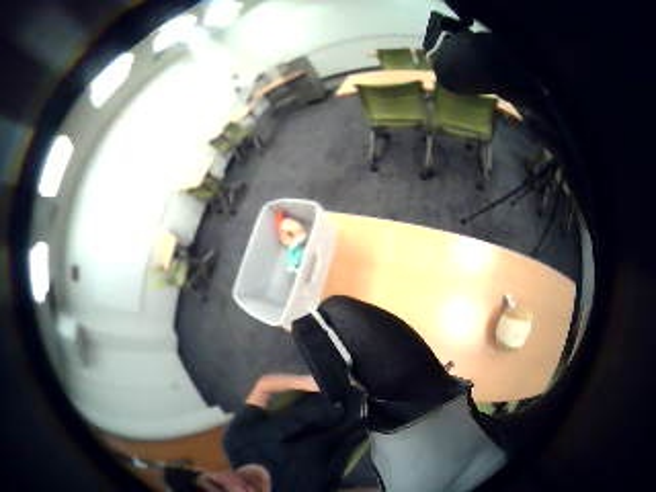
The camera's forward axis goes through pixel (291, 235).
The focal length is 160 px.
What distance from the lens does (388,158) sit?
1328mm
